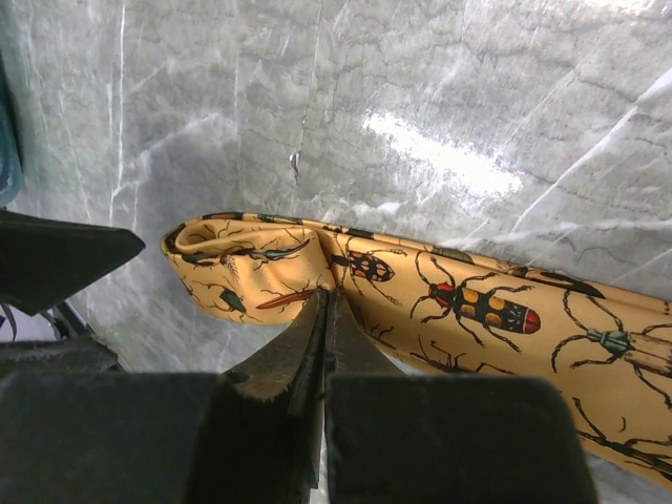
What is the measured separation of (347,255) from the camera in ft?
0.45

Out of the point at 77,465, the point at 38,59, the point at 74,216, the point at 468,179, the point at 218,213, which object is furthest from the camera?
the point at 74,216

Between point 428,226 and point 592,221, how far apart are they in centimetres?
4.2

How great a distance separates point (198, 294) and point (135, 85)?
0.11 m

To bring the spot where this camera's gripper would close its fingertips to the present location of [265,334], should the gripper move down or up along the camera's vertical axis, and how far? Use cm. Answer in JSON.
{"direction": "down", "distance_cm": 2.3}

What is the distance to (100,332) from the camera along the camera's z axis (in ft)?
1.40

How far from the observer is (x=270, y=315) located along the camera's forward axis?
0.507 ft

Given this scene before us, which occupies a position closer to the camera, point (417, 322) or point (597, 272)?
point (597, 272)

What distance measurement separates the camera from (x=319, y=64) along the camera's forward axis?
127 mm

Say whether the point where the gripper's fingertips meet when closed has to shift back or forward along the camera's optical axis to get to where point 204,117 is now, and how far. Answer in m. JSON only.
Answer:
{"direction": "forward", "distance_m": 0.026}

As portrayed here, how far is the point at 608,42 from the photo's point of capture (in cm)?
8.0

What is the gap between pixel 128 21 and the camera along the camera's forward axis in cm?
19.0

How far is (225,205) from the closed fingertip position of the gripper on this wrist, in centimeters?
7.3

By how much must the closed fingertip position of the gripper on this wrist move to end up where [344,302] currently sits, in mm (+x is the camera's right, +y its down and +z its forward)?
(6, -2, -18)

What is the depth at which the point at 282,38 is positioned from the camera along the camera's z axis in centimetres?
13.3

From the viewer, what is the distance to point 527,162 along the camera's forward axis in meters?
0.10

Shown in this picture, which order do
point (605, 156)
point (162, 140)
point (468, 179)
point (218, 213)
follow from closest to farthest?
1. point (605, 156)
2. point (468, 179)
3. point (218, 213)
4. point (162, 140)

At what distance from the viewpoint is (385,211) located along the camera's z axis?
0.423 feet

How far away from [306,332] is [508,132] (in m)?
0.07

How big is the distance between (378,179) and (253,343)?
0.13 meters

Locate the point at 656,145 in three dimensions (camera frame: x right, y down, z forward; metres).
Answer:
(0.061, -0.020, 0.080)

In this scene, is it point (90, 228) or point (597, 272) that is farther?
point (90, 228)

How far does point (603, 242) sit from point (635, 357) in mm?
25

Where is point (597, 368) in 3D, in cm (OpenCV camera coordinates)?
(5.6, 2.6, 9.1)

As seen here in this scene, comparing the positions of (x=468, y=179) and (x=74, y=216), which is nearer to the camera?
(x=468, y=179)

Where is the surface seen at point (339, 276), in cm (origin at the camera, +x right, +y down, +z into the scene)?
(-0.1, 0.9, 14.1)

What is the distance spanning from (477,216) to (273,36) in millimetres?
89
